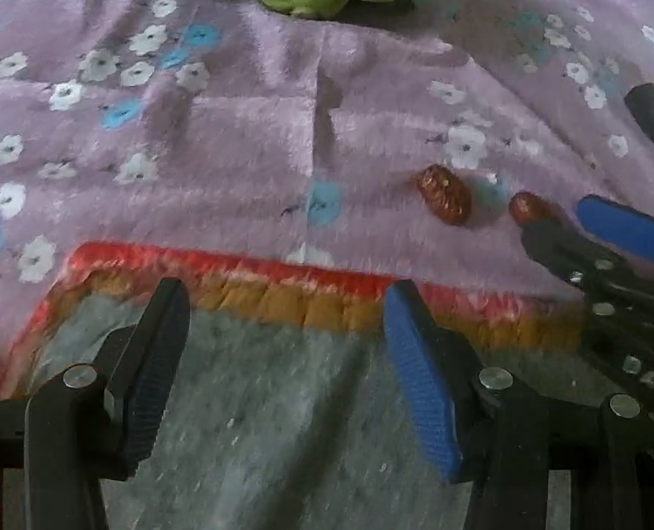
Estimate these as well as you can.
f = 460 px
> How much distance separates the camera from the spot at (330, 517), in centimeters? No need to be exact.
15
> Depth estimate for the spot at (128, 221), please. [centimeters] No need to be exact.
18
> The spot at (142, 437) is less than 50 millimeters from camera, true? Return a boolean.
false
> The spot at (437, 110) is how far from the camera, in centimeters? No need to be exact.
23
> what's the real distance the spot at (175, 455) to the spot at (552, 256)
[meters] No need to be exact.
0.16
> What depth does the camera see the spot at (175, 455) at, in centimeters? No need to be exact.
15
